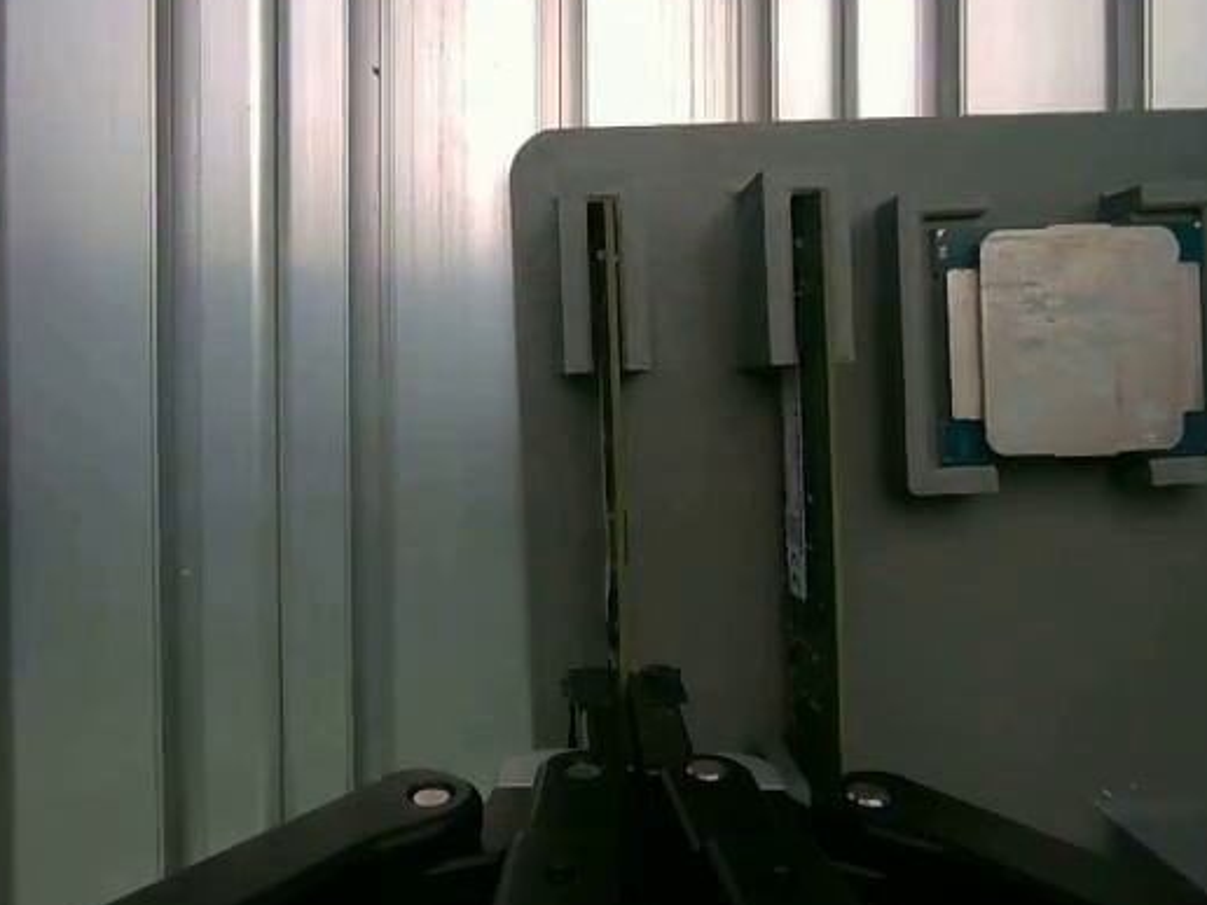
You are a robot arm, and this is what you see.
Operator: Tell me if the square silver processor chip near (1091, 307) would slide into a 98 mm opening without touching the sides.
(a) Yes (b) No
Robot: (a) Yes
